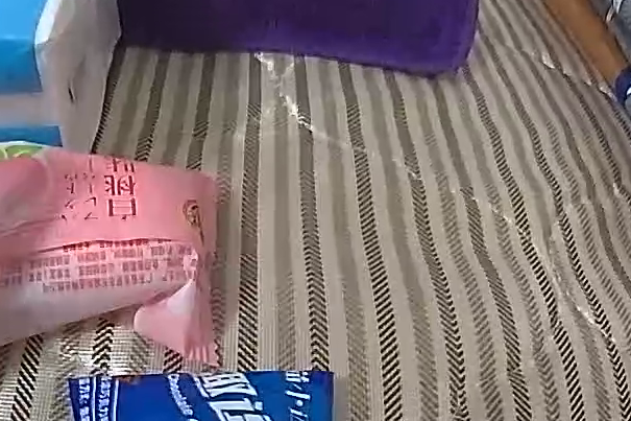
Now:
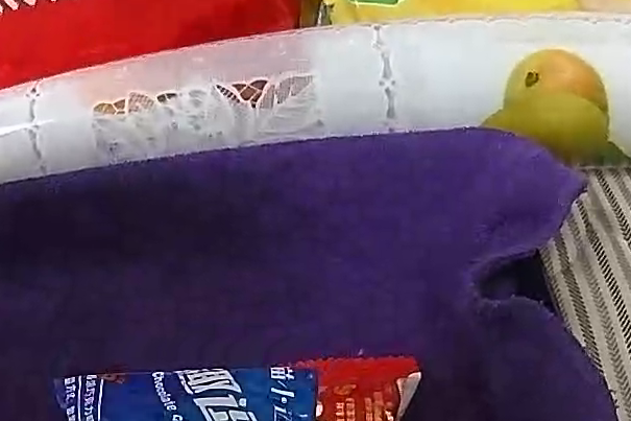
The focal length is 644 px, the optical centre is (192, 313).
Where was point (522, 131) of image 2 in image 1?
out of view
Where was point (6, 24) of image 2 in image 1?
out of view
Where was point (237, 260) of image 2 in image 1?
out of view
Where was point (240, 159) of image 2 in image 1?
out of view
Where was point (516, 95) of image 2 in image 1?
out of view
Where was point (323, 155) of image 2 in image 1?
out of view
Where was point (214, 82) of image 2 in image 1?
out of view
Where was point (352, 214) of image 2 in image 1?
out of view
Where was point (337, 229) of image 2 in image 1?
out of view
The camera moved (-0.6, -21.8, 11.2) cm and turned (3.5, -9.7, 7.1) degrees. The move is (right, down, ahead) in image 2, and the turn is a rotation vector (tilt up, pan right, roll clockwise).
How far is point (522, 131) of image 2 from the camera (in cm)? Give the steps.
In image 1: out of view, so can't triangulate
Depth by eye ≈ 19.0 cm
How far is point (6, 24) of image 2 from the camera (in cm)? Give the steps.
In image 1: out of view, so can't triangulate
Depth by eye ≈ 24.2 cm
